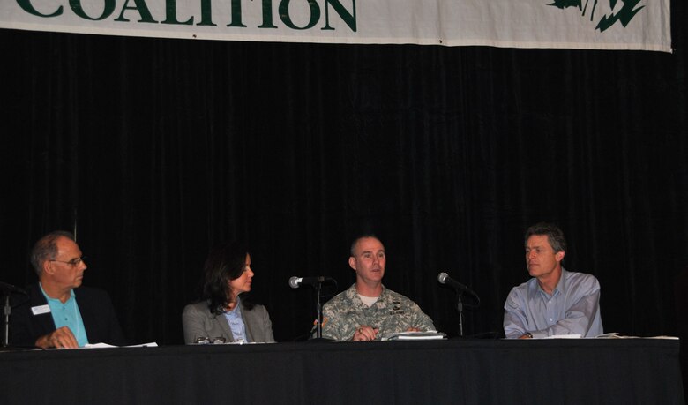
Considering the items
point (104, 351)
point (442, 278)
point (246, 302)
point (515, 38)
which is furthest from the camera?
point (515, 38)

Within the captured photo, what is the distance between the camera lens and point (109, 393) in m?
3.15

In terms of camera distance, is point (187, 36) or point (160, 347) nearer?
point (160, 347)

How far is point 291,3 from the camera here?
18.1 feet

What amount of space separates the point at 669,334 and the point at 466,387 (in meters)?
3.20

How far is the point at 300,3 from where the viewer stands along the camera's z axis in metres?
5.53

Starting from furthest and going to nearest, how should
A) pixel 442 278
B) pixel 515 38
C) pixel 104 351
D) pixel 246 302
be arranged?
pixel 515 38
pixel 246 302
pixel 442 278
pixel 104 351

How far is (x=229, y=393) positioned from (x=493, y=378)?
3.14 ft

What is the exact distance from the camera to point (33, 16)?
5031mm

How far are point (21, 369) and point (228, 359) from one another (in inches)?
26.9

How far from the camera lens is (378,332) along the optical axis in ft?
16.2

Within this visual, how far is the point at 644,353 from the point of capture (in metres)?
3.54

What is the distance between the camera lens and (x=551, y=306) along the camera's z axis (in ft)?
15.8

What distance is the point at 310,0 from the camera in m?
5.54

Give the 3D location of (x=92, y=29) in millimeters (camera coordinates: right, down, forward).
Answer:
(-1382, -949, 5141)

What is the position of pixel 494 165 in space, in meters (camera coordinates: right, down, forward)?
(0.96, -0.24, 5.98)

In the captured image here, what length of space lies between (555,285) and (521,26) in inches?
71.7

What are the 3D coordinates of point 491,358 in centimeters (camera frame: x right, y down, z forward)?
(54, 57, 342)

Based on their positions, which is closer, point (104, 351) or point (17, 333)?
point (104, 351)

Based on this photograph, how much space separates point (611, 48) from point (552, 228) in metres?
1.58

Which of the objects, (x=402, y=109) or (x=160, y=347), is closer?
(x=160, y=347)

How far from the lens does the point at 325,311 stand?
4.96 m

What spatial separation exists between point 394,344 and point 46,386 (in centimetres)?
121
